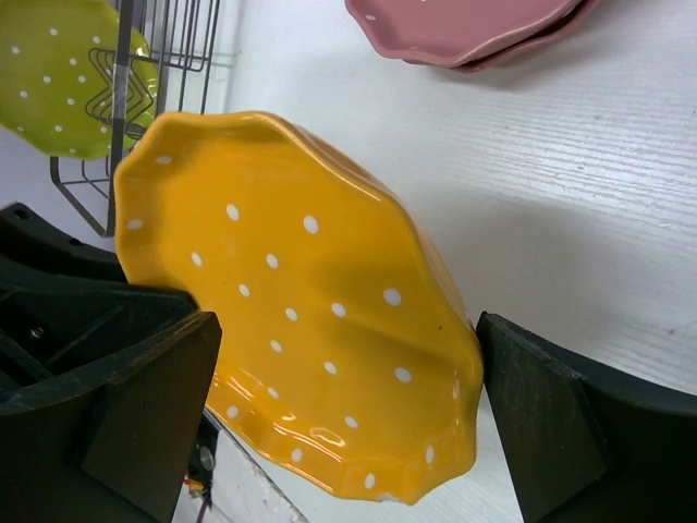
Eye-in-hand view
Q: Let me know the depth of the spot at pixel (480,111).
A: It's about 0.259 m away.
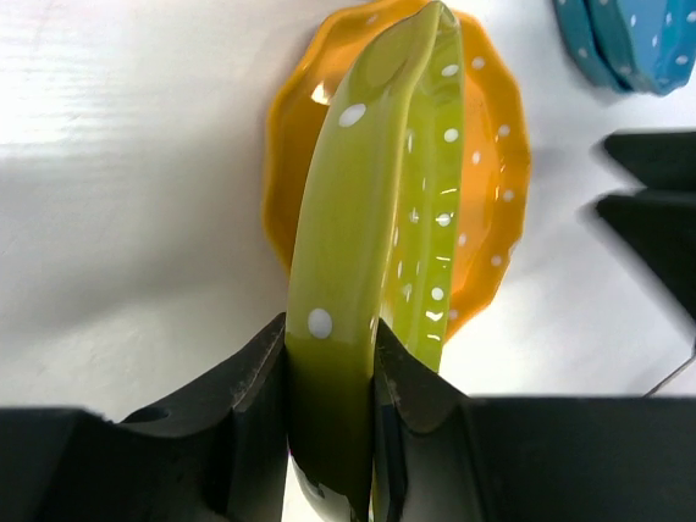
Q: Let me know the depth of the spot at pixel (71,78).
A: It's about 0.178 m away.
